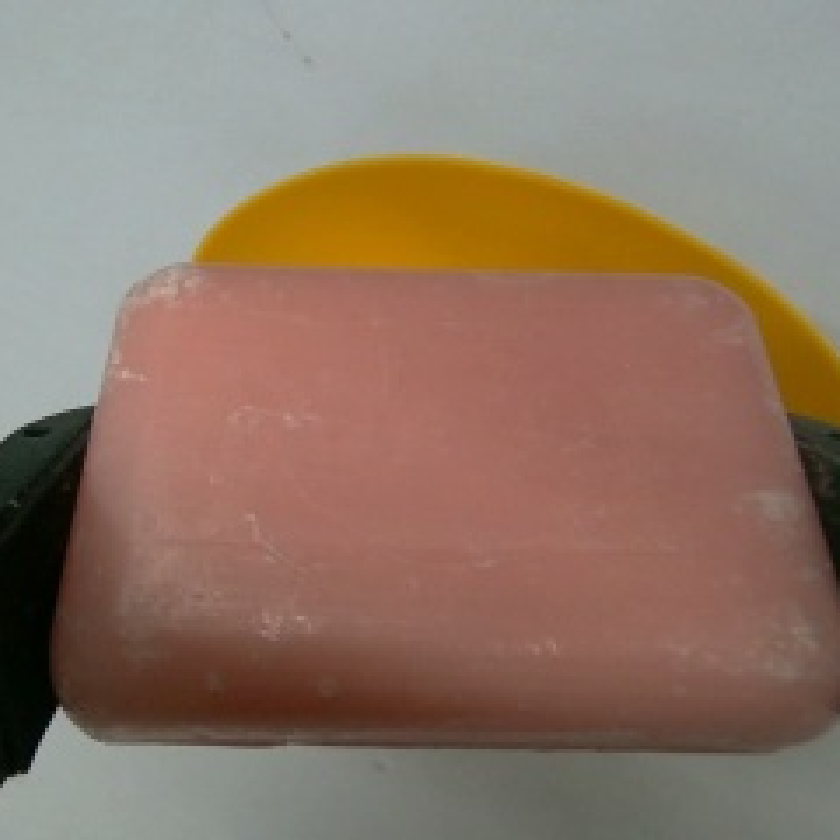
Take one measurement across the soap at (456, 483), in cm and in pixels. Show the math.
Actual size ~ 4.8 cm
Opposite edges: (453, 743), (460, 274)
Apparent size = sqrt((460 - 453)**2 + (743 - 274)**2) = 469 px
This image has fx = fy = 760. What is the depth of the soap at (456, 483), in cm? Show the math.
Distance = focal length * actual size / apparent size = 760 * 4.8 / 469 = 7.8 cm
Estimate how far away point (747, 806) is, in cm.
14.7
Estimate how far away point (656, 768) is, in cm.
15.3
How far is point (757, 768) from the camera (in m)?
0.148
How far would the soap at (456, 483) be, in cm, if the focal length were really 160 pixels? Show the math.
Distance = focal length * actual size / apparent size = 160 * 4.8 / 469 = 1.6 cm
